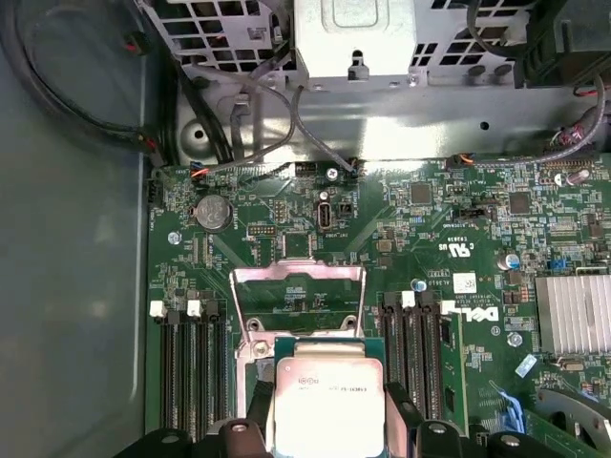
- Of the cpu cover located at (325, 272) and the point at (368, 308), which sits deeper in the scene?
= point at (368, 308)
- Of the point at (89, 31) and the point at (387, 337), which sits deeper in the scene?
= point at (387, 337)
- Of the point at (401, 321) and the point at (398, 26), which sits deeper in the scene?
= point at (401, 321)
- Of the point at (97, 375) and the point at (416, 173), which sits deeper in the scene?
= point at (416, 173)
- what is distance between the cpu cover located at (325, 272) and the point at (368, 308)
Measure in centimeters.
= 6.0
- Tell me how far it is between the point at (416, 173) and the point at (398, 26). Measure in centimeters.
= 9.5
